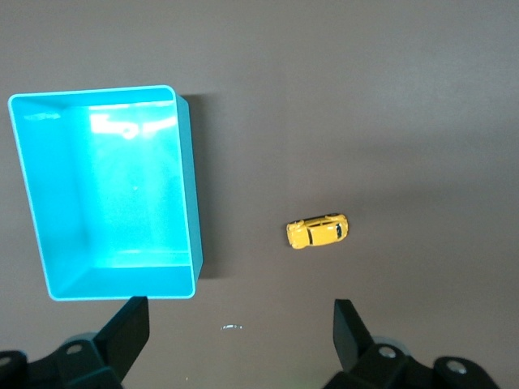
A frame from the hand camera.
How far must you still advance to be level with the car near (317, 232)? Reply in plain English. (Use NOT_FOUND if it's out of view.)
Looking down the gripper's axis, the fingertips are behind the car near (317, 232) by 36.6 centimetres.
